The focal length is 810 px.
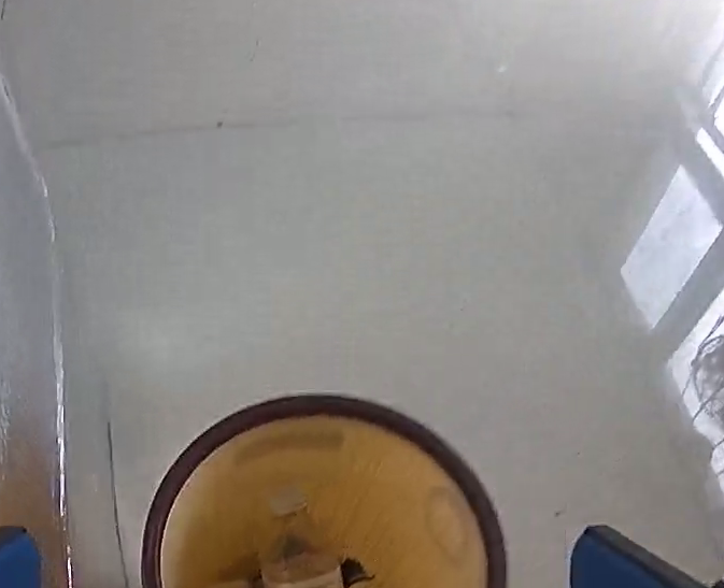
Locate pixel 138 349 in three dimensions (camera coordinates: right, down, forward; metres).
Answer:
(-0.253, 0.062, 0.888)

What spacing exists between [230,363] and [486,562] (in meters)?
0.444

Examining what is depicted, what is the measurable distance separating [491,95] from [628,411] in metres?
0.580

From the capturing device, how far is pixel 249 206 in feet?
3.422

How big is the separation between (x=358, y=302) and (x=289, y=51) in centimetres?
51.0

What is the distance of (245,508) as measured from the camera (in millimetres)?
627

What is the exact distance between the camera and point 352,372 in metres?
0.916

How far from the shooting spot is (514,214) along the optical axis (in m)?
1.118

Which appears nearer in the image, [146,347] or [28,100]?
[146,347]

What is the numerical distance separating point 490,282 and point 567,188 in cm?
24.2

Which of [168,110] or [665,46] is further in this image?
[665,46]

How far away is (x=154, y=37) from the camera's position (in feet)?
4.080

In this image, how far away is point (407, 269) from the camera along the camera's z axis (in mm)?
1024

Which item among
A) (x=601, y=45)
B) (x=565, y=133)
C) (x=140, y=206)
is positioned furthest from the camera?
(x=601, y=45)

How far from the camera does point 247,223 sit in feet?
3.365

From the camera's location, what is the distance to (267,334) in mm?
928

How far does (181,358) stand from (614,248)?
62.3 cm

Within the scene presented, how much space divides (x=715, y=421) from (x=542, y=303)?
27.8 cm

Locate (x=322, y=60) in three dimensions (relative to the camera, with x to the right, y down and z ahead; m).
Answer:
(-0.061, -0.376, 1.259)

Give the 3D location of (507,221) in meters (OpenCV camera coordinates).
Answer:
(0.202, -0.101, 1.104)

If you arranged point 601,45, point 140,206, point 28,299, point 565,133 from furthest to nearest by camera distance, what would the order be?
point 601,45, point 565,133, point 140,206, point 28,299

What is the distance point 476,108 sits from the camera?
124.9cm
